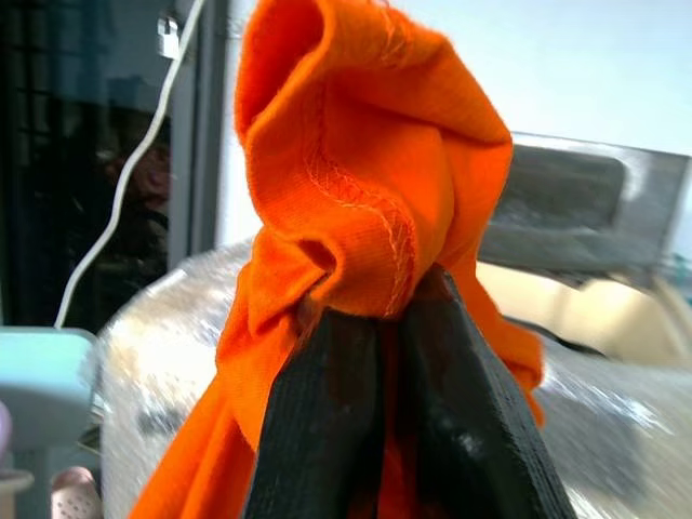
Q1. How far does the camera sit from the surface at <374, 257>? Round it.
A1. 7 cm.

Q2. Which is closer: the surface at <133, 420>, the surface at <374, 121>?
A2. The surface at <374, 121>.

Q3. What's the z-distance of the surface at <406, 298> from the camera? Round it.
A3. 7 cm.

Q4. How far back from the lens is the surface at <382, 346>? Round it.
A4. 7 cm.

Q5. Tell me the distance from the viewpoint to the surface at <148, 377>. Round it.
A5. 31 cm.

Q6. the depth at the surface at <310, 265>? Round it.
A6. 7 cm.

